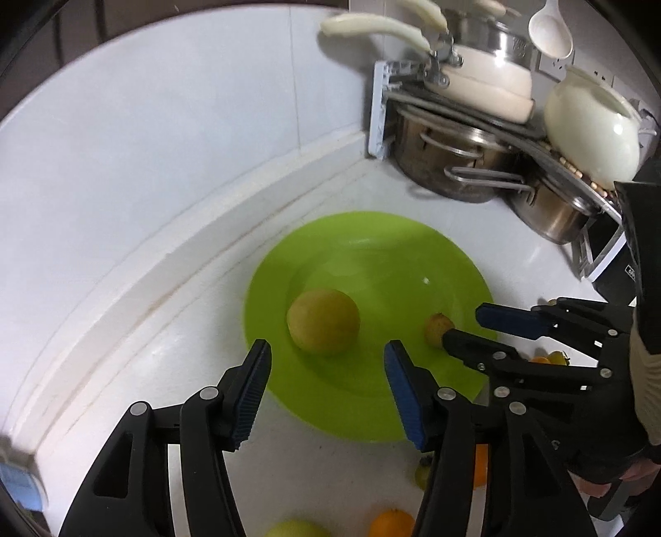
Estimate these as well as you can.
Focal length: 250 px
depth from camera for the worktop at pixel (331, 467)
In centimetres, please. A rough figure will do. Somewhere near 15 cm.
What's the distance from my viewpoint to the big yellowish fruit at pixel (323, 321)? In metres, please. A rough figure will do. Its depth is about 0.17 m.
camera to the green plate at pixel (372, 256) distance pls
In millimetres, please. Maybe 254 mm.
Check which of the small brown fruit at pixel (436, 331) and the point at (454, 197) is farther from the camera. The more distant is the point at (454, 197).
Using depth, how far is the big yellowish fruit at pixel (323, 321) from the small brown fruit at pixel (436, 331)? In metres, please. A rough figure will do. 0.09 m or so.
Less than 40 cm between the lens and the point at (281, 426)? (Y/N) Y
